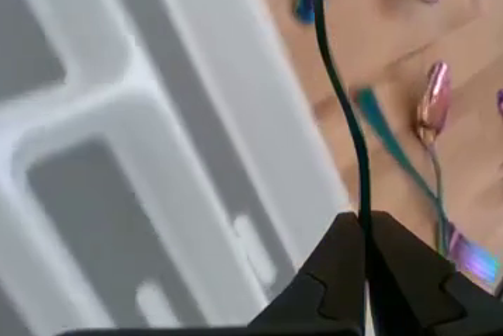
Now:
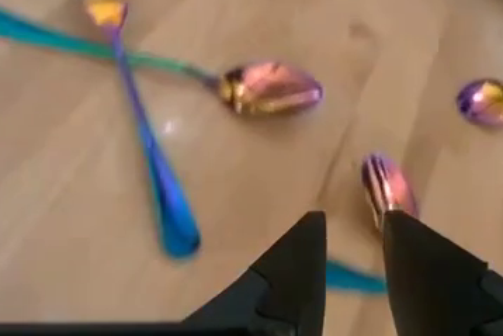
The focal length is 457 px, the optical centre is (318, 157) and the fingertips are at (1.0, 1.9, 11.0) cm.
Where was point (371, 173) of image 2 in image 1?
[433, 75]
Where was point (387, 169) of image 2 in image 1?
[446, 80]
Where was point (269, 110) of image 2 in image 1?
out of view
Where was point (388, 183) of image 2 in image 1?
[437, 94]
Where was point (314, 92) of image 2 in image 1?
out of view
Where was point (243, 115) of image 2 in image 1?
out of view
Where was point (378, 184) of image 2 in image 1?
[431, 87]
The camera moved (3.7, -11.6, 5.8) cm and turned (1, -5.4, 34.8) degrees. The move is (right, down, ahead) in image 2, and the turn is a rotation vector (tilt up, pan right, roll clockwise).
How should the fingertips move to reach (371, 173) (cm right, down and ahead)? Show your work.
Match in image 1: (433, 75)
Lens distortion: small
Without the rotation = (433, 75) rotated by (-1, 5.4, -34.8) degrees = (410, 16)
Parallax in y = 16 - 173 = -157 px
Pixels from centre = 16 - 157 = -141 px
Depth = (focal length × move down - pixels from centre × move ahead) / parallax = (457 × (-11.6) - (-141) × 5.8) / (-157) = (-5301.2 - (-817.8)) / (-157) = -4483.4 / (-157) = 28.6 cm
Right of the camera = (x - centre x) × depth / focal length = (371 - 318) × 28.6 / 457 = 3.3 cm
Down from the camera = (y - centre y) × depth / focal length = (173 - 157) × 28.6 / 457 = 1.0 cm
Offset = (right, down, depth) - fingertips = (3.3, 1.0, 28.6) - (1.0, 1.9, 11.0) = (2.3, -0.9, 17.6) cm
Is that point where the fingertips would close? no
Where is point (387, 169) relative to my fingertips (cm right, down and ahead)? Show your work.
Match in image 1: (446, 80)
Lens distortion: small
Without the rotation = (446, 80) rotated by (-1, 5.4, -34.8) degrees = (424, 13)
Parallax in y = 13 - 169 = -156 px
Pixels from centre = 13 - 157 = -144 px
Depth = (focal length × move down - pixels from centre × move ahead) / parallax = (457 × (-11.6) - (-144) × 5.8) / (-156) = (-5301.2 - (-835.2)) / (-156) = -4466 / (-156) = 28.6 cm
Right of the camera = (x - centre x) × depth / focal length = (387 - 318) × 28.6 / 457 = 4.3 cm
Down from the camera = (y - centre y) × depth / focal length = (169 - 157) × 28.6 / 457 = 0.8 cm
Offset = (right, down, depth) - fingertips = (4.3, 0.8, 28.6) - (1.0, 1.9, 11.0) = (3.3, -1.1, 17.6) cm
Is that point where the fingertips would close? no
